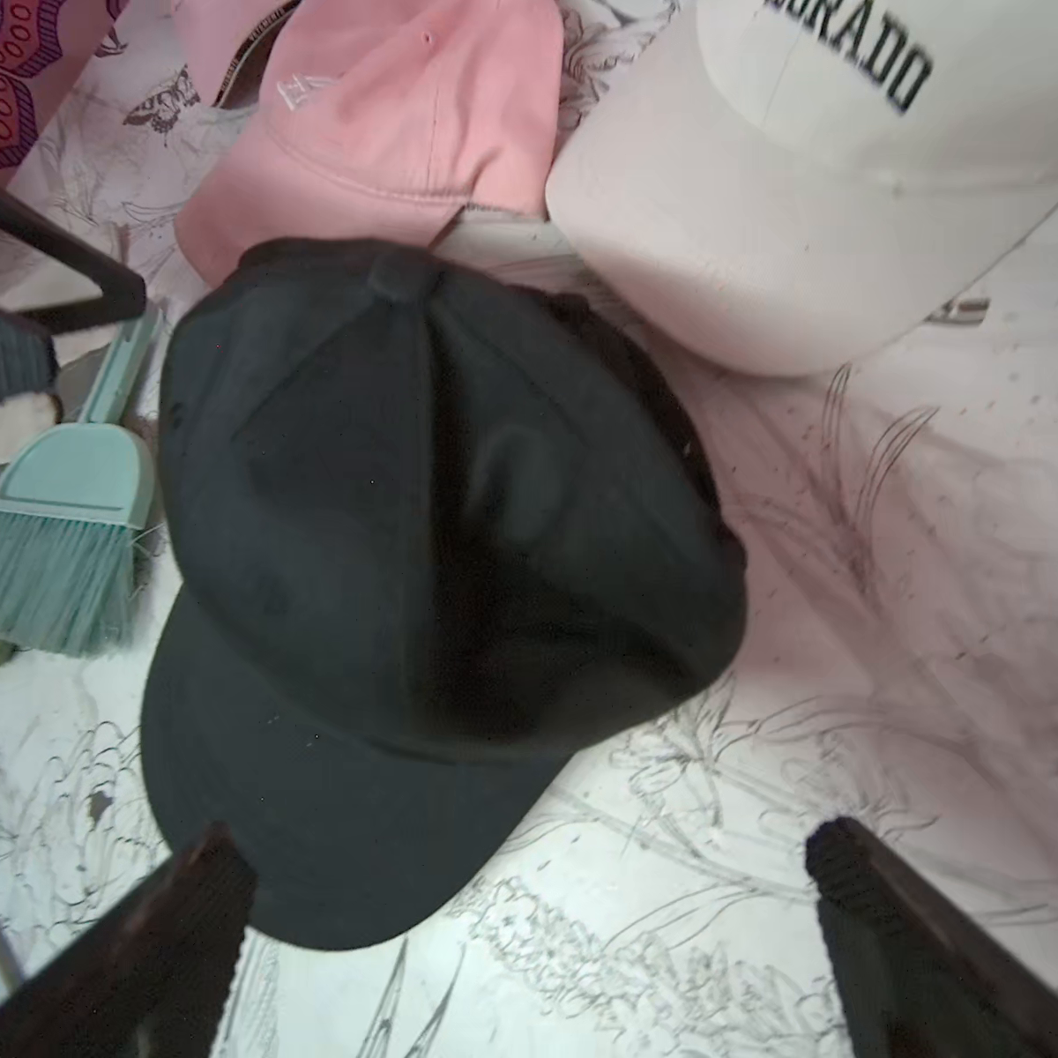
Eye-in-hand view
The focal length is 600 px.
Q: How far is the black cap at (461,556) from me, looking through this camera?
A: 14 cm from the camera.
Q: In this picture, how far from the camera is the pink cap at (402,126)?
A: The pink cap at (402,126) sits about 27 cm away.
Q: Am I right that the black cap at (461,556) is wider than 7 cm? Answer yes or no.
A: Yes
